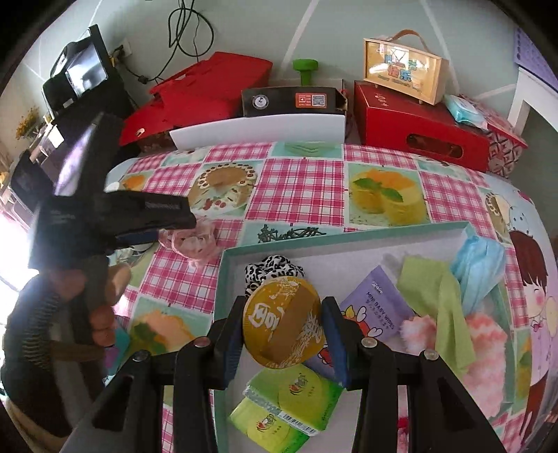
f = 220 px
How much farther from the camera is the shallow teal-rimmed tray at (349, 237) than the green cloth at (439, 296)?
=> 2.8 inches
Depth reading at the spot at (154, 296)?
=> 9.0 inches
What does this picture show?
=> A black gripper is over a tray of cloths and small items on a red checked tablecloth, with a round golden object between its fingers.
Which one is less deep in the scene, the spot at (291, 421) or the spot at (266, 105)?
=> The spot at (291, 421)
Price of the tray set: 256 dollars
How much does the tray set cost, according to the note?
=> 256 dollars
Say the depth of the round gold disc at (283, 324).
=> 3.9 inches
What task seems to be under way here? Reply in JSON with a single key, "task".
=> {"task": "picking up or placing a round golden object over a tray of small items"}
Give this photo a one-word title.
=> Gripper
